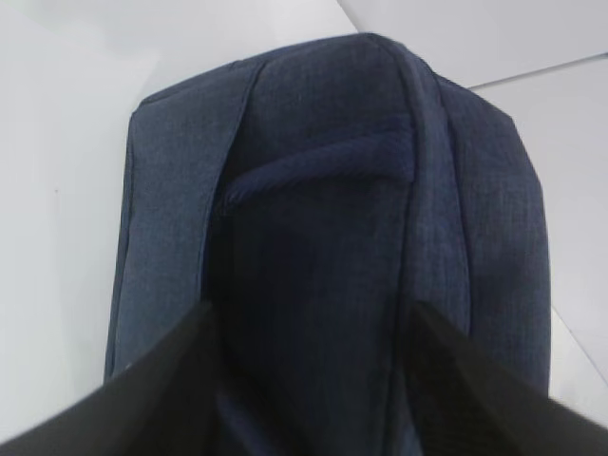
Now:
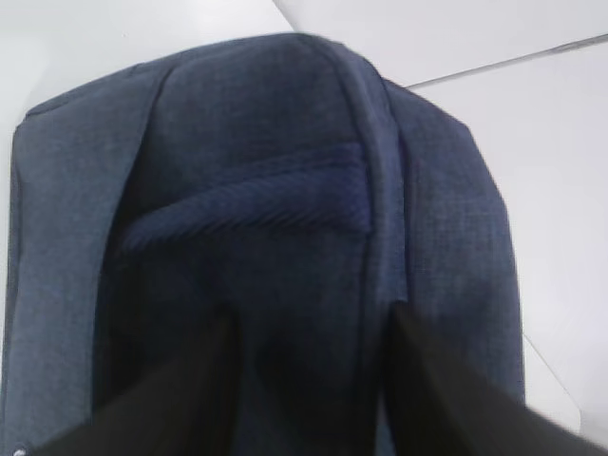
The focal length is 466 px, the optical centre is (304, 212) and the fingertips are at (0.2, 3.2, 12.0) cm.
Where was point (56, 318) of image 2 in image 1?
[168, 257]
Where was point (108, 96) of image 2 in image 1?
[213, 85]
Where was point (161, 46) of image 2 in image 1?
[243, 47]
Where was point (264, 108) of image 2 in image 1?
[339, 91]
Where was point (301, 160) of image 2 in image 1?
[364, 127]
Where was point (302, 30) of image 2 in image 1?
[366, 32]
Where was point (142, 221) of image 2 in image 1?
[240, 179]
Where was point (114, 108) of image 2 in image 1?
[219, 95]
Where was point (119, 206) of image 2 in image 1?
[223, 168]
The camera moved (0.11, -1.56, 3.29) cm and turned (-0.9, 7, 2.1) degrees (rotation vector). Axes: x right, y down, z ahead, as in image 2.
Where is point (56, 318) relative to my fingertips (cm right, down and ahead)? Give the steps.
In image 1: (168, 257)
Lens distortion: small
With the camera's turn undone = (168, 257) rotated by (0.9, -7, -2.1) degrees = (106, 258)
Shift in y = 258 - 318 = -60 px
Pixels from centre = 258 - 212 = 46 px
Depth = (focal length * move down - pixels from centre * move ahead) / shift = (466 * (-1.56) - 46 * 3.29) / (-60) = (-726.96 - 151.34) / (-60) = -878.3 / (-60) = 14.6 cm
Right of the camera = (x - centre x) * depth / focal length = (56 - 304) * 14.6 / 466 = -7.8 cm
Down from the camera = (y - centre y) * depth / focal length = (318 - 212) * 14.6 / 466 = 3.3 cm
From the fingertips = (right, down, depth) - fingertips = (-7.8, 3.3, 14.6) - (0.2, 3.2, 12.0) = (-8.0, 0.1, 2.6) cm
Would the fingertips close on that exact spot? no
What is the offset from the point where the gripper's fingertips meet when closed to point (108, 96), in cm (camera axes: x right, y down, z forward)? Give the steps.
In image 1: (213, 85)
Lens distortion: small
With the camera's turn undone = (213, 85) rotated by (0.9, -7, -2.1) degrees = (147, 77)
Shift in x = 147 - 108 = 39 px
Pixels from centre = 147 - 304 = -157 px
Depth = (focal length * move right - pixels from centre * move ahead) / shift = (466 * 0.11 - (-157) * 3.29) / 39 = (51.26 - (-516.53)) / 39 = 567.79 / 39 = 14.6 cm
Right of the camera = (x - centre x) * depth / focal length = (108 - 304) * 14.6 / 466 = -6.1 cm
Down from the camera = (y - centre y) * depth / focal length = (96 - 212) * 14.6 / 466 = -3.6 cm
From the fingertips = (right, down, depth) - fingertips = (-6.1, -3.6, 14.6) - (0.2, 3.2, 12.0) = (-6.3, -6.8, 2.6) cm
Would the fingertips close on that exact spot? no
